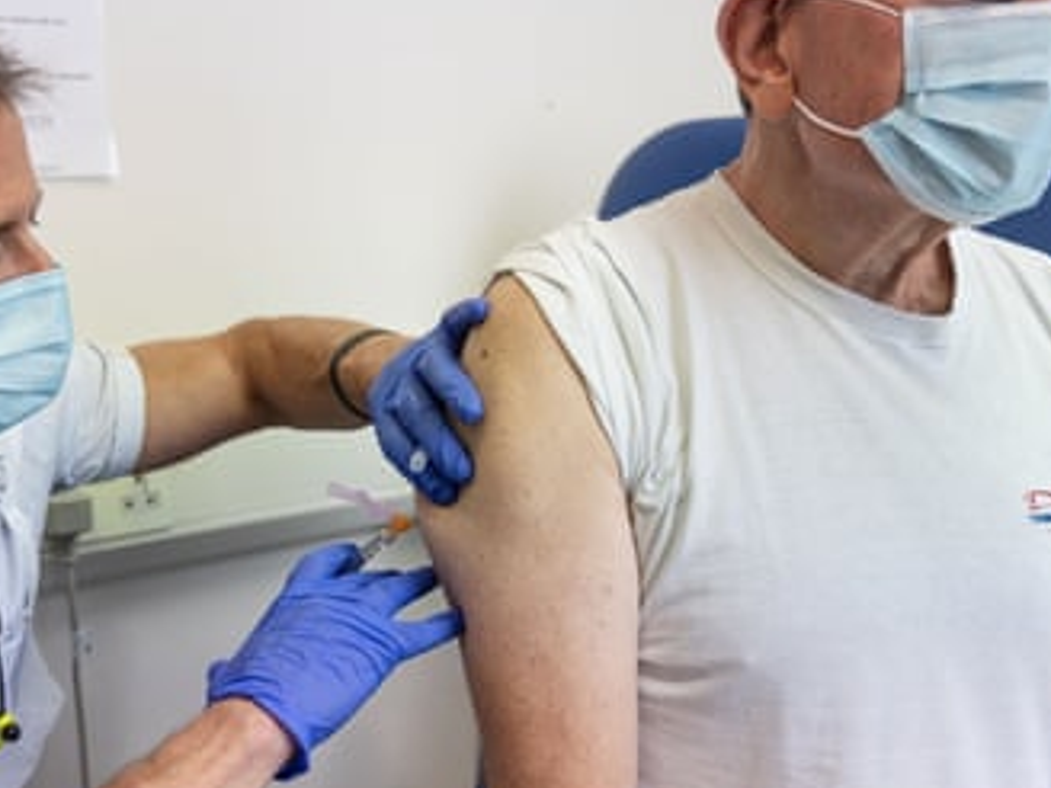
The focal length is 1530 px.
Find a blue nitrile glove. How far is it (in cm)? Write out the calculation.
Pixel: (328, 645)
Edge pixels: (209, 703), (430, 568)
Apparent size = √((430 - 209)² + (703 - 568)²) = 259 px
Physical size ≈ 14.5 cm
Distance from the camera = focal length × physical size / apparent size = 1530 × 14.5 / 259 = 85.7 cm
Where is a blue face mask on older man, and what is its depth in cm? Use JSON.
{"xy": [972, 107], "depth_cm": 77.3}
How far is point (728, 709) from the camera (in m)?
0.76
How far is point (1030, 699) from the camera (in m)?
0.78
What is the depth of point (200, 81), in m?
1.19
